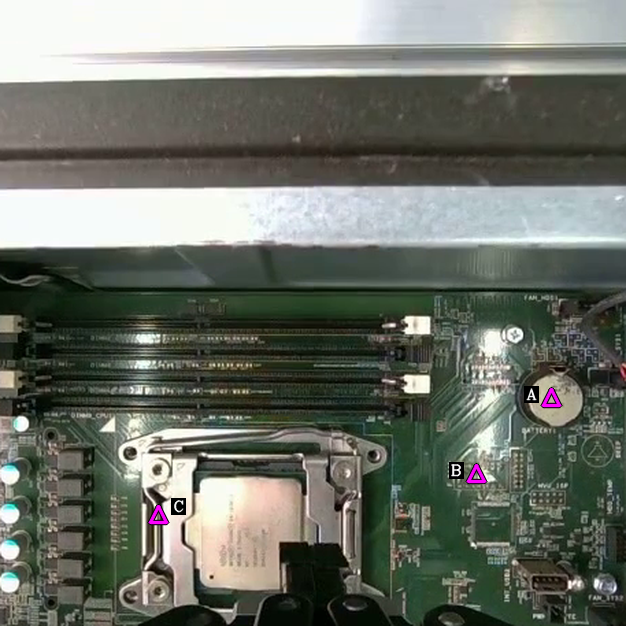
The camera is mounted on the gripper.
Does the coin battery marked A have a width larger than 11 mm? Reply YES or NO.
YES
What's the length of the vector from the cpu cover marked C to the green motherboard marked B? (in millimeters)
~122 mm
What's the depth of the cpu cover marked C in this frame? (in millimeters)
~206 mm
